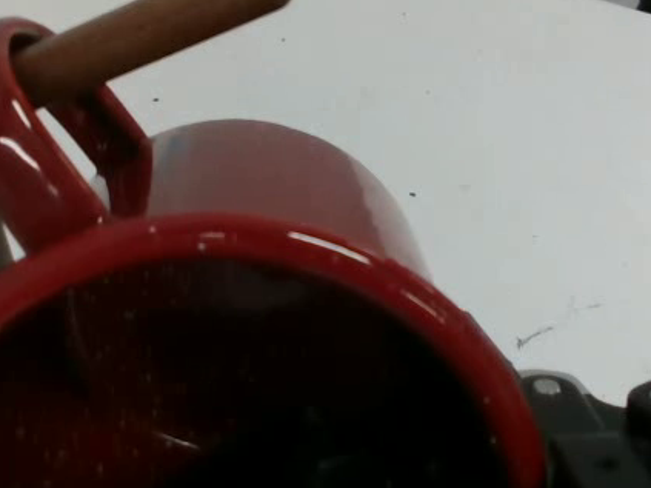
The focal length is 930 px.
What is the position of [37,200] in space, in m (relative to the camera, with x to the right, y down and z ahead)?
(-0.044, -0.007, 0.140)

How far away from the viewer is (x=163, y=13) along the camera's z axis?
13.6cm

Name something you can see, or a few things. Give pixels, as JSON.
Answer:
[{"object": "red mug", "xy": [287, 182]}]

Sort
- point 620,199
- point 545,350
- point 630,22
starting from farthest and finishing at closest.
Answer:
point 630,22 → point 620,199 → point 545,350

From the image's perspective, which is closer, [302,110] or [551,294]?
[551,294]

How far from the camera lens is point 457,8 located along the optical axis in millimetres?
591

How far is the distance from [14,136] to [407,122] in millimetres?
405

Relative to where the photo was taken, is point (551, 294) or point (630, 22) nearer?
point (551, 294)

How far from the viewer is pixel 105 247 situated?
0.124m

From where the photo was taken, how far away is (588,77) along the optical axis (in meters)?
0.562

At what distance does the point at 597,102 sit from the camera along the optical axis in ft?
1.805

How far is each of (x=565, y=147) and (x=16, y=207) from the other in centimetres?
43.0

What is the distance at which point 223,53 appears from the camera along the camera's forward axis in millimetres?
552

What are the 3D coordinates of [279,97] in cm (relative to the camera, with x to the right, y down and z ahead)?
(-2.6, -8.4, 53.3)

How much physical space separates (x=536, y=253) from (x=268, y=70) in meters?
0.188

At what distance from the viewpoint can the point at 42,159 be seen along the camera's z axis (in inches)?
5.52

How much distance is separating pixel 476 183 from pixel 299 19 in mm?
159

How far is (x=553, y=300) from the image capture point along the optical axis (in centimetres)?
46.4
